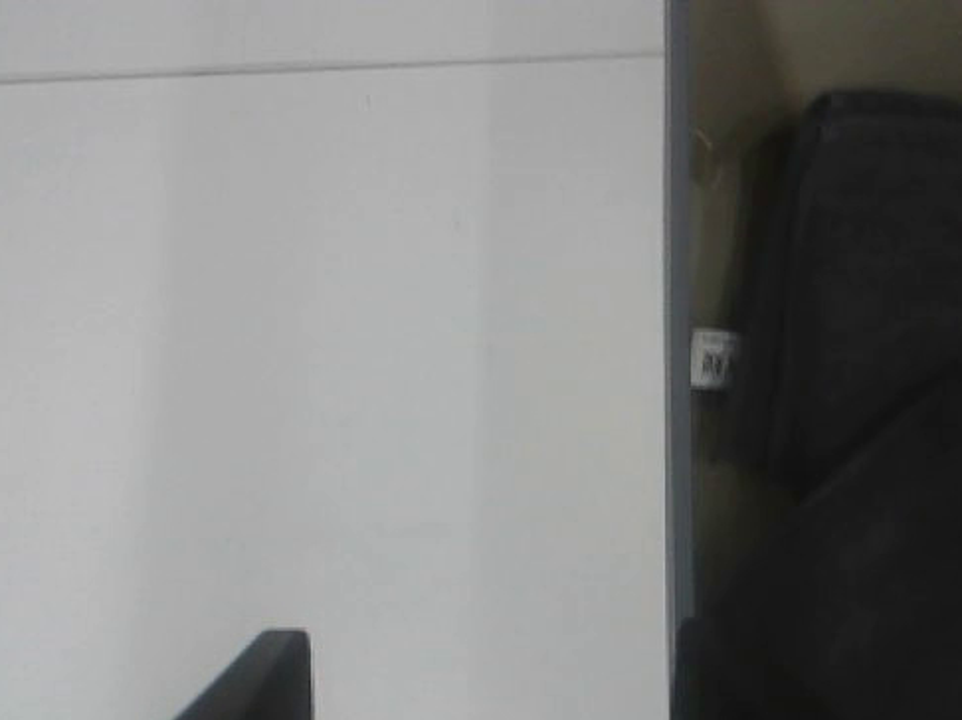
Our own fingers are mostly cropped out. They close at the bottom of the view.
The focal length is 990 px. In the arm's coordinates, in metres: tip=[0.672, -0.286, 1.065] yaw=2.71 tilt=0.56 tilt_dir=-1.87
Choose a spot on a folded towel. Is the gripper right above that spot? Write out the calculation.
Folded towel: at (929, 299)
Where the gripper would land: (527, 650)
Error right in the picture ≈ 0.168 m
Error up in the picture ≈ 0.144 m
Picture right, in the arm's axes = (cos(yaw), sin(yaw)) = (cos(2.71), sin(2.71)) = (-0.908, 0.418)
Picture up, in the arm's axes = (-sin(yaw), cos(yaw)) = (-0.418, -0.908)
Move = error right × picture right + error up × picture up = 0.168 × (-0.908, 0.418) + 0.144 × (-0.418, -0.908) = (-0.213, -0.061) m
New position = tip + move = (0.672, -0.286) + (-0.213, -0.061) = (0.459, -0.347) m
Length of the move = √((-0.213)² + (-0.061)²) = 0.222 m
Lined up (within 0.02 m)? 0.222 ≥ 0.02, so no
